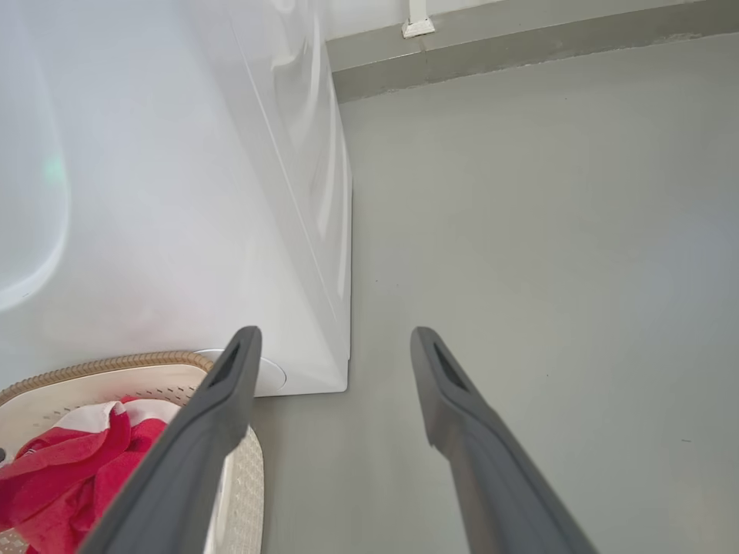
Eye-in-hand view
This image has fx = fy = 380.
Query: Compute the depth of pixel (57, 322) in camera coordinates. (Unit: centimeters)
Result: 30 centimeters.
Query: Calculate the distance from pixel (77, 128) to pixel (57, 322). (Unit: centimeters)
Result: 21 centimeters.
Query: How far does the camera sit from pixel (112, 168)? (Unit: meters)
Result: 0.20 meters.
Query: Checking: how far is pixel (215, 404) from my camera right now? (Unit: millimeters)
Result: 73 millimeters.
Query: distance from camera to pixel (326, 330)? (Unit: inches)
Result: 13 inches.
